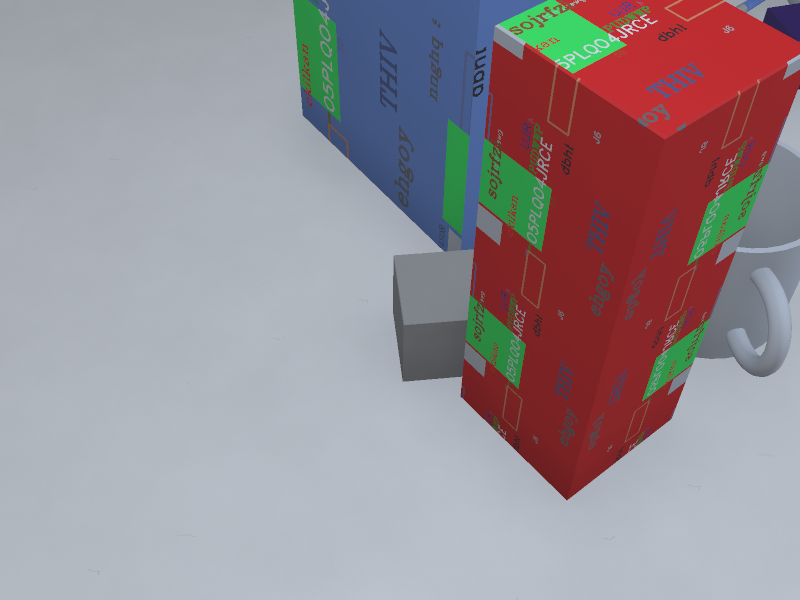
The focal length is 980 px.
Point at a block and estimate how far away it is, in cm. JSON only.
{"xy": [431, 312], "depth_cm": 46.2}
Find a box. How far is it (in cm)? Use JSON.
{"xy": [612, 215], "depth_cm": 32.4}
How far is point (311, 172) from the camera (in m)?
0.59
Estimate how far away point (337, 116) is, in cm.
58.5
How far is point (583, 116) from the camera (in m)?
0.31
